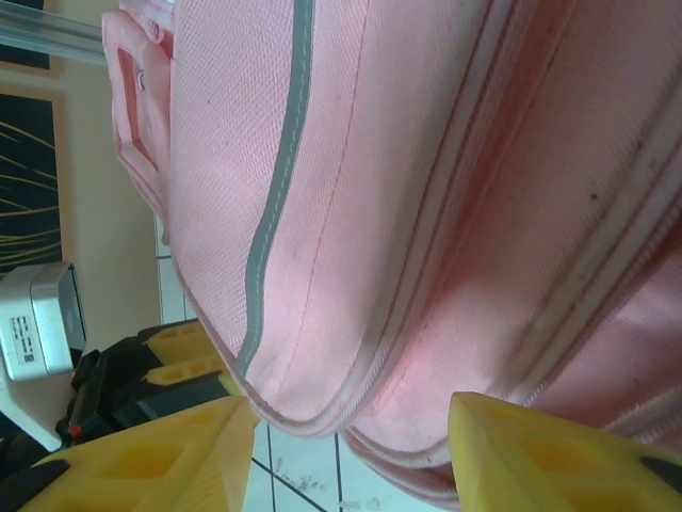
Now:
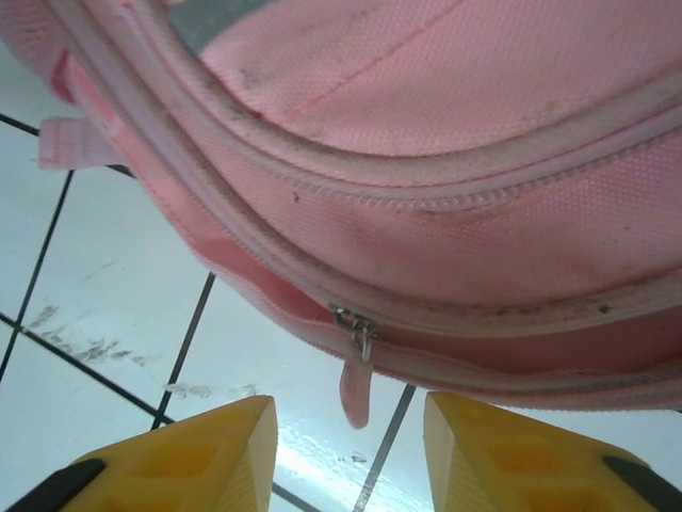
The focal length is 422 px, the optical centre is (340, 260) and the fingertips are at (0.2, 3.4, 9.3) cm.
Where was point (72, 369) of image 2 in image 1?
[298, 497]
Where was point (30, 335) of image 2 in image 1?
[277, 477]
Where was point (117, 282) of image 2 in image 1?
[299, 438]
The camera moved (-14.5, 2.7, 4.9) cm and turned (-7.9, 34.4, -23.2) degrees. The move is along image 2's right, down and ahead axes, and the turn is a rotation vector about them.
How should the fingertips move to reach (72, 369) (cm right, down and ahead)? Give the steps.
Match in image 1: (298, 497)
Lens distortion: small
With the camera's turn undone = (298, 497) rotated by (7.9, -34.4, 23.2) degrees = (-114, 391)
Parallax in x = -114 - 72 = -186 px
Pixels from centre = -114 - 340 = -454 px
Depth = (focal length · move right - pixels from centre · move ahead) / parallax = (422 · (-14.5) - (-454) · 4.9) / (-186) = (-6119 - (-2224.6)) / (-186) = -3894.4 / (-186) = 20.9 cm
Right of the camera ≈ -13.4 cm
Down from the camera ≈ 5.5 cm
Offset = (right, down, depth) - fingertips = (-13.4, 5.5, 20.9) - (0.2, 3.4, 9.3) = (-13.6, 2.1, 11.6) cm
If I closed now, would that point be between the fingertips? no
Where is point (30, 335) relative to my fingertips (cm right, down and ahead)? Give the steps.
Match in image 1: (277, 477)
Lens distortion: small
With the camera's turn undone = (277, 477) rotated by (7.9, -34.4, 23.2) degrees = (-142, 362)
Parallax in x = -142 - 30 = -172 px
Pixels from centre = -142 - 340 = -482 px
Depth = (focal length · move right - pixels from centre · move ahead) / parallax = (422 · (-14.5) - (-482) · 4.9) / (-172) = (-6119 - (-2361.8)) / (-172) = -3757.2 / (-172) = 21.8 cm
Right of the camera ≈ -16.2 cm
Down from the camera ≈ 3.9 cm
Offset = (right, down, depth) - fingertips = (-16.2, 3.9, 21.8) - (0.2, 3.4, 9.3) = (-16.4, 0.5, 12.5) cm
If I closed now, would that point be between the fingertips? no
